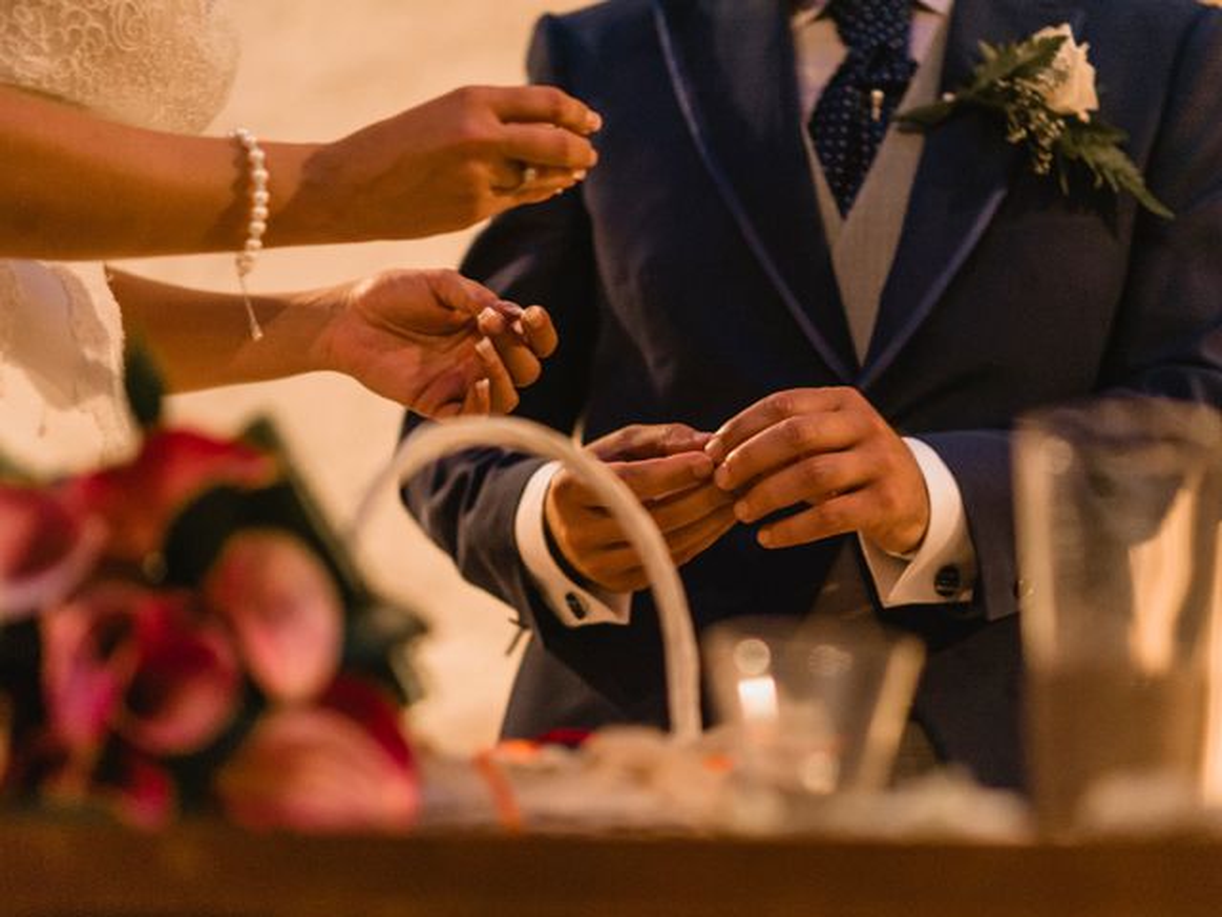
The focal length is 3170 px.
[request] For the shirt cuff located at (936,547) and the drinking glass located at (812,700), which is farther from the camera?
Options: the shirt cuff | the drinking glass
[reply] the shirt cuff
[request] For the white curved object and the pearl bracelet, which is farther from the camera?
Options: the white curved object | the pearl bracelet
[reply] the pearl bracelet
[request] Give me the width of the white curved object, please.
Options: 0.17 m | 0.35 m
[reply] 0.17 m
[request] For a two-finger grasp, how wide is the shirt cuff located at (936,547)?
Options: 0.06 m | 0.12 m | 0.08 m | 0.04 m
[reply] 0.08 m
